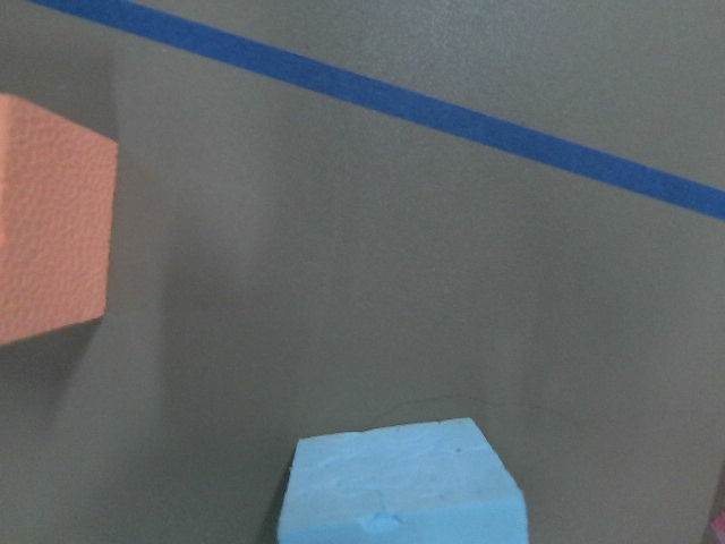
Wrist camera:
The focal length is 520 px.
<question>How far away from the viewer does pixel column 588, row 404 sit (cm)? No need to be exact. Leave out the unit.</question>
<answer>19</answer>
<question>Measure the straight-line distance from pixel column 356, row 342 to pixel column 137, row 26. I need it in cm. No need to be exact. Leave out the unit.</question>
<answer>13</answer>
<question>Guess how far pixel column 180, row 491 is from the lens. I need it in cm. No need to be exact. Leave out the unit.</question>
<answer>19</answer>
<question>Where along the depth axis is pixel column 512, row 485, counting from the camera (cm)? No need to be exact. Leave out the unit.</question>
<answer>14</answer>
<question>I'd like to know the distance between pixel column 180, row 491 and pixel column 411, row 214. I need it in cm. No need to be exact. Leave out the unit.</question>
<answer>13</answer>
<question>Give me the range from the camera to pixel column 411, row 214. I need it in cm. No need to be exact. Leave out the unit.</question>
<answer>18</answer>
